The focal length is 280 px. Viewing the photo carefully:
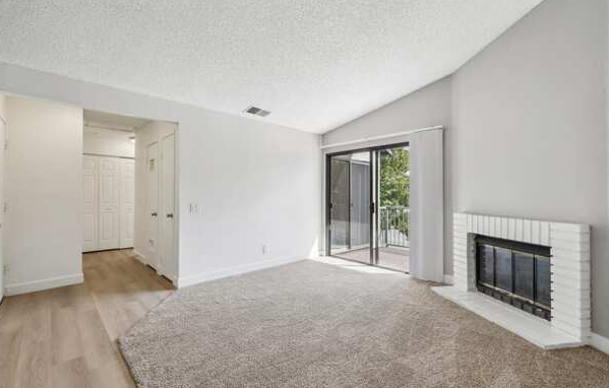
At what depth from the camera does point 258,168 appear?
4566 mm

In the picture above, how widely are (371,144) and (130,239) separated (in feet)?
18.2

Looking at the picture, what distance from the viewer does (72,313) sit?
2.90 meters

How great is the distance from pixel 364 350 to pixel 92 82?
3669 mm

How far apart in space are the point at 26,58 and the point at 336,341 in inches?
142

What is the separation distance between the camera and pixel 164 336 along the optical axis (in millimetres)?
2404

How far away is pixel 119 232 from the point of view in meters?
6.15

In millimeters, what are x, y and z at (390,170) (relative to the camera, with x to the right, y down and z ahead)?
(1418, -394, 4676)

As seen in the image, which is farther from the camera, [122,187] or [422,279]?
[122,187]

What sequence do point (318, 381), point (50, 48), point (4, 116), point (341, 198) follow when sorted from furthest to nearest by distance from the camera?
point (341, 198), point (4, 116), point (50, 48), point (318, 381)

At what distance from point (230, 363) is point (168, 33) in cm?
262

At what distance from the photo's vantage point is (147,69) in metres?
2.82

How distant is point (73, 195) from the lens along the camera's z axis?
3875mm

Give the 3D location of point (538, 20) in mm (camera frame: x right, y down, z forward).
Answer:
(2217, -1644, 2693)

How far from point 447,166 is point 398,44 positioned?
5.88 ft

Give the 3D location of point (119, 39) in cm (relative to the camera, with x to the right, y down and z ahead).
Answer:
(-153, -129, 233)

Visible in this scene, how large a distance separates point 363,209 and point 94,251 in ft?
18.0

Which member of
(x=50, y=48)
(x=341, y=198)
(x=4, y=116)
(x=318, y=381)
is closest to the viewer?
(x=318, y=381)

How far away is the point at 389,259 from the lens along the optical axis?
196 inches

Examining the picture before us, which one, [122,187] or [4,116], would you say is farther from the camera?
[122,187]

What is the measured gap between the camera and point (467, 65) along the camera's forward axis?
3.51 meters

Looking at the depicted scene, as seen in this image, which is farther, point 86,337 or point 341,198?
point 341,198

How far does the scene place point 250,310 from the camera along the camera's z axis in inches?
116
